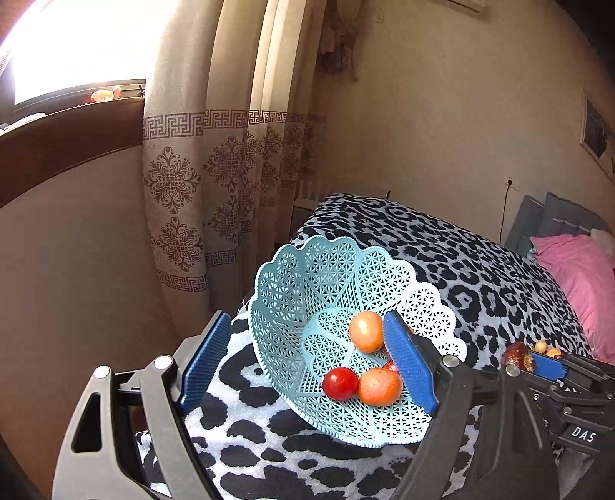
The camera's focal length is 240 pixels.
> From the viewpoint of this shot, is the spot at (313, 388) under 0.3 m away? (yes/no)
Yes
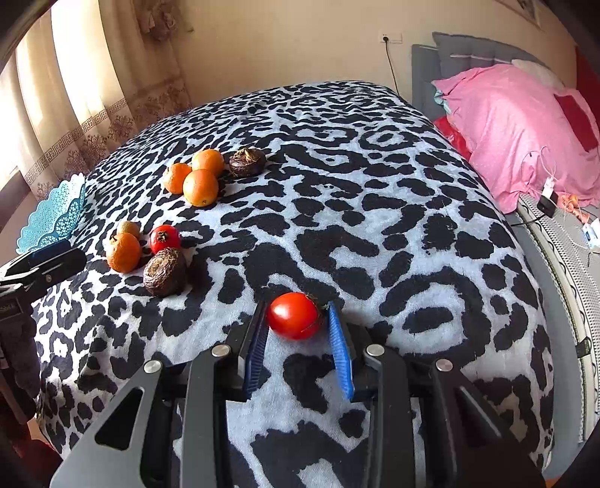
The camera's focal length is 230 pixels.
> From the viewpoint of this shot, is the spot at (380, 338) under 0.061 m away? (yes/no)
No
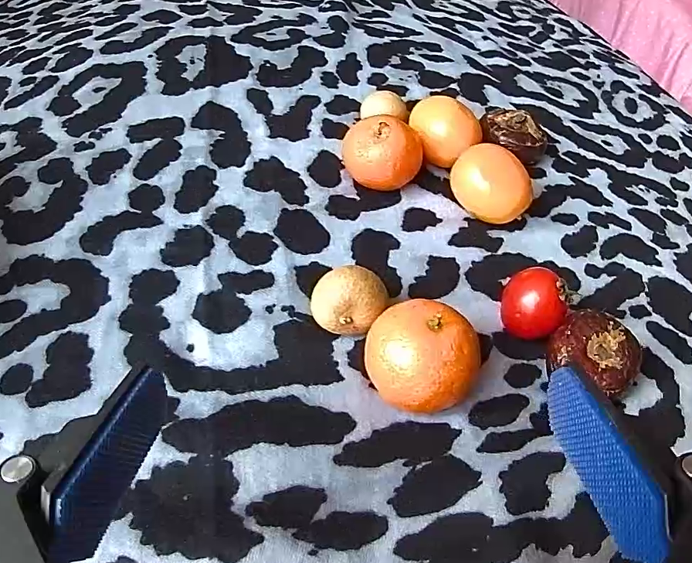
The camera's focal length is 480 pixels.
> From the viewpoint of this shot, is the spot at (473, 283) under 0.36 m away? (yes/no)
Yes
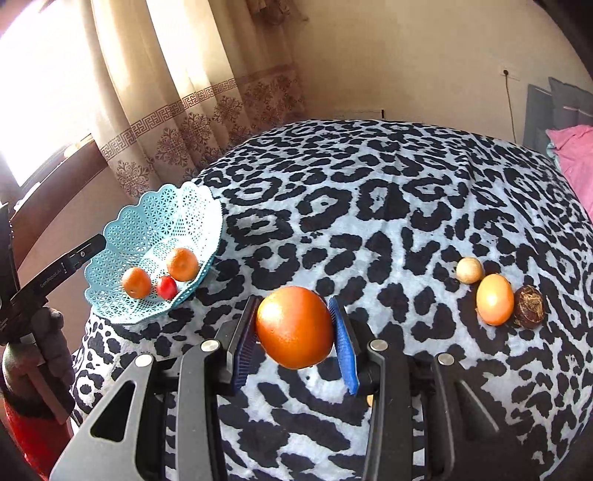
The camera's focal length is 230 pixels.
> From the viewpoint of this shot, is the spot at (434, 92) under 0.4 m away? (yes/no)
No
